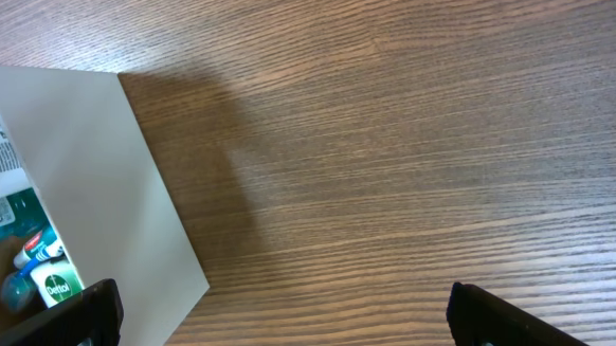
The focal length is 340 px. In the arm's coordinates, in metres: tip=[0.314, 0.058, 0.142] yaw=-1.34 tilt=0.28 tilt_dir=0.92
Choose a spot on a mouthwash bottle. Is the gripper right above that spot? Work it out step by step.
Mouthwash bottle: at (11, 215)
Going straight down, the gripper lands at: (333, 175)
Gap right in the image ≈ -0.235 m
Gap up in the image ≈ -0.032 m
Image right, in the arm's axes = (cos(yaw), sin(yaw)) = (cos(-1.34), sin(-1.34)) = (0.229, -0.973)
Image up, in the arm's axes = (-sin(yaw), cos(yaw)) = (0.973, 0.229)
Move = gap right × image right + gap up × image up = -0.235 × (0.229, -0.973) + (-0.032) × (0.973, 0.229) = (-0.085, 0.221) m
Target = tip + move = (0.314, 0.058) + (-0.085, 0.221) = (0.229, 0.279) m
Length of the move = √((-0.085)² + 0.221²) = 0.237 m
Lined up (within 0.02 m)? 0.237 ≥ 0.02, so no
